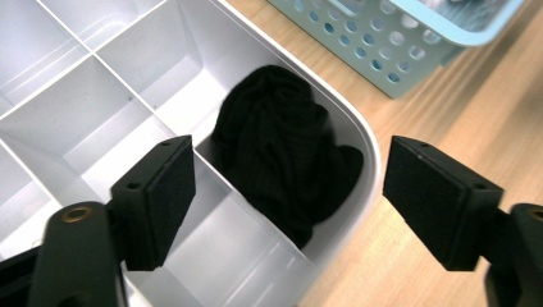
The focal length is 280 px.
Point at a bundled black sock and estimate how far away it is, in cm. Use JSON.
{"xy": [292, 173], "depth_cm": 13.3}
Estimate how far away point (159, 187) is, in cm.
7.3
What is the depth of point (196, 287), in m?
0.173
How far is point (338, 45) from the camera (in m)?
0.214
